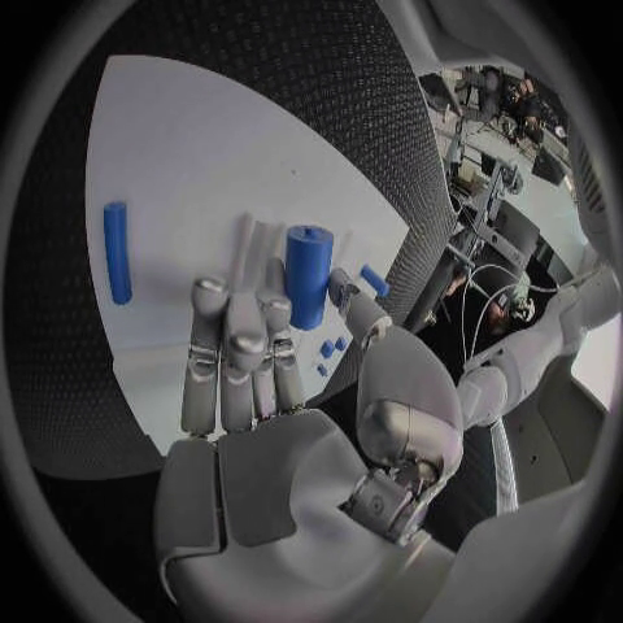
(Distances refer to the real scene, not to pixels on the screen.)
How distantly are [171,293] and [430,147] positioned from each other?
0.365 m

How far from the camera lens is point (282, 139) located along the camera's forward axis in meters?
0.099

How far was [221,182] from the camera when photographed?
0.094 metres

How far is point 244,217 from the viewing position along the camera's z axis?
0.117 m

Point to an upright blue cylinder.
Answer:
(306, 273)

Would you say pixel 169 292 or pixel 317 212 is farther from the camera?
pixel 317 212

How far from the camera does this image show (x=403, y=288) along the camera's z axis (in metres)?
0.409

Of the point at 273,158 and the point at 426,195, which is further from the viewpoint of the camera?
the point at 426,195

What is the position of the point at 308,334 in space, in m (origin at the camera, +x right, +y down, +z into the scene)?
(0.002, 0.027, 0.246)

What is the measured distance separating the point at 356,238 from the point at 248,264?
12.8 centimetres

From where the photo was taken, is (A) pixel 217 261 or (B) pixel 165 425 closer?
(A) pixel 217 261

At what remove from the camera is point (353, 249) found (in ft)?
0.672

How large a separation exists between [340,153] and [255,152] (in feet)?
0.250

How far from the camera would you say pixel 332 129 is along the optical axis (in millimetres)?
115

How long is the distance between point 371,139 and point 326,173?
0.067 metres

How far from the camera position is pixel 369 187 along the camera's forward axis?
165mm

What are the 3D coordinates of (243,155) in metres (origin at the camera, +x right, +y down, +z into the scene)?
(-0.042, -0.082, 0.093)

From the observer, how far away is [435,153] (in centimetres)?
20.1
